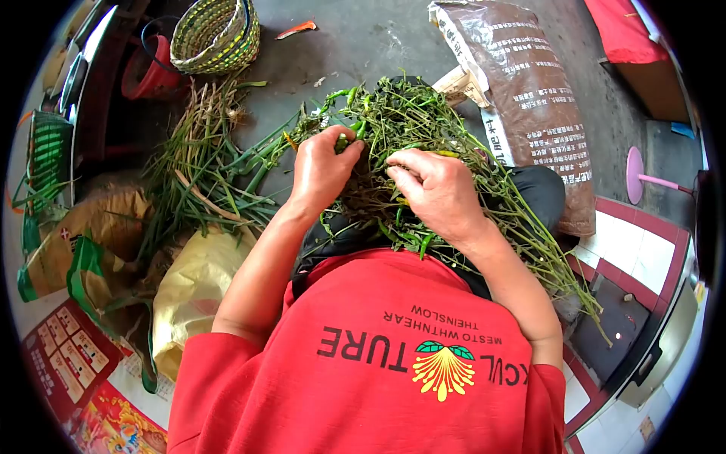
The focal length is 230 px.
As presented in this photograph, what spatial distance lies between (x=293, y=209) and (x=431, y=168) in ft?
0.482

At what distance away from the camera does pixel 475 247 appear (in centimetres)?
21.0

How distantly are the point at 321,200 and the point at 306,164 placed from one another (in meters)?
0.043

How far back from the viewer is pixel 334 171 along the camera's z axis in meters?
0.243

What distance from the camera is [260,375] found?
0.445 ft

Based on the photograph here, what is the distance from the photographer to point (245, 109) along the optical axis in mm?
677

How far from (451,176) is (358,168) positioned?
5.56 inches

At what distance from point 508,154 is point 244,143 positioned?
34.10 inches

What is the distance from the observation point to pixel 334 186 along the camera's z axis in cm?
25.0

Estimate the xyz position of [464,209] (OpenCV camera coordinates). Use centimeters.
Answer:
(9.7, -1.9, 20.2)

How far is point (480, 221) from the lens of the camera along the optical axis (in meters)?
0.211

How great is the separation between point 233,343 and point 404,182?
0.842 feet

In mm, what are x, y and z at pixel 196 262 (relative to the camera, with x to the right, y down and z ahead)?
(-497, 101, 574)

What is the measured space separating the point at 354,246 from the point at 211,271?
0.502 meters

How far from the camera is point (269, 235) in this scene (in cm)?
24.6

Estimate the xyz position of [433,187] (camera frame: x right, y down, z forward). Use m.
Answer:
(0.068, -0.039, 0.206)

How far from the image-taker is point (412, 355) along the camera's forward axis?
0.168 meters

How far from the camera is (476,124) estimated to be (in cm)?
70.9
